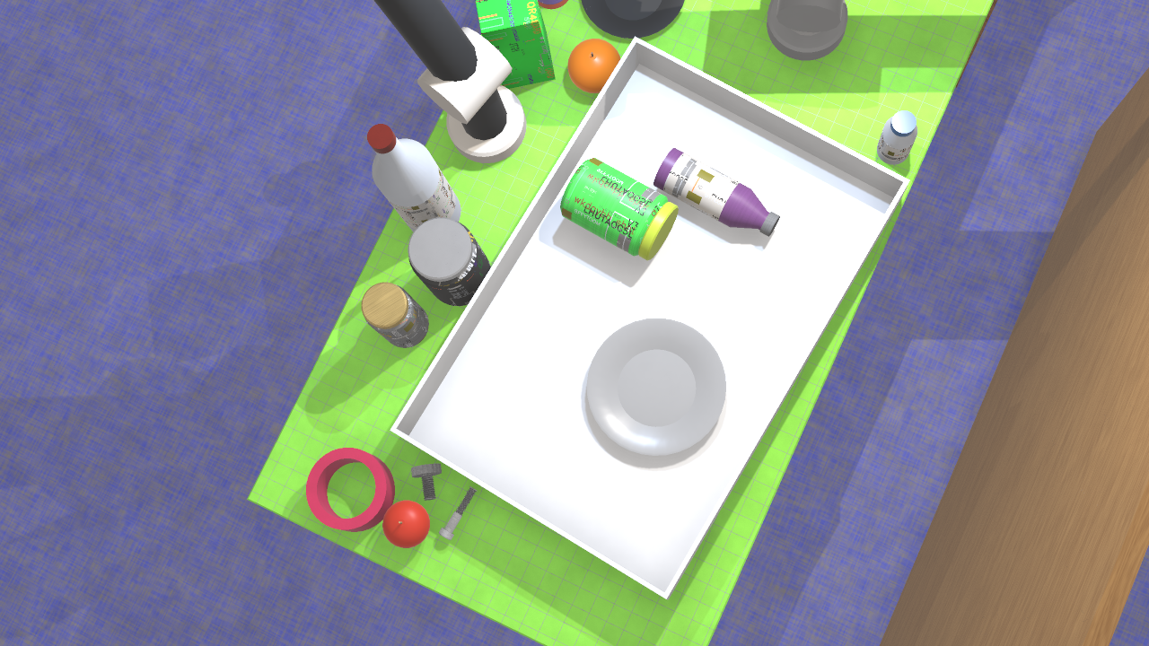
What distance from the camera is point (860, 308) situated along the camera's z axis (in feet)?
8.502

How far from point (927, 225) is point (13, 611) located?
192.5cm

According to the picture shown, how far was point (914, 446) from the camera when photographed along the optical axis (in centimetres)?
252.8

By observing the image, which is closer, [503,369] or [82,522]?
[503,369]

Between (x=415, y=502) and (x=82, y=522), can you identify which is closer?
(x=415, y=502)

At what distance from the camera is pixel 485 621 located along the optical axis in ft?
8.333

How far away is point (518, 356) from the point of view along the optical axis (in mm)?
1768

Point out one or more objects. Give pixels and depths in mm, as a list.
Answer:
- bolt (457,515): 1721 mm

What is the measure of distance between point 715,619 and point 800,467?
903 mm

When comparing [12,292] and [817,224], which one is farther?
[12,292]

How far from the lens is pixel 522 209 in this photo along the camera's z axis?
181.2 centimetres

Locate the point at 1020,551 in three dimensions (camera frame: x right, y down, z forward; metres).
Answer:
(0.528, 0.271, 1.604)

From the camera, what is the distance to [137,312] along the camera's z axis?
273.4 cm

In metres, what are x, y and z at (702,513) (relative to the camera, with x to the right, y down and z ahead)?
(0.161, 0.240, 1.703)

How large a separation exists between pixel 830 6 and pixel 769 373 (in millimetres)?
464

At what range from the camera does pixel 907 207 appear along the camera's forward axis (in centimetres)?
262.2

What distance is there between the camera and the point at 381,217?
272.5 centimetres

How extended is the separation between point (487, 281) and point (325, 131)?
1180mm
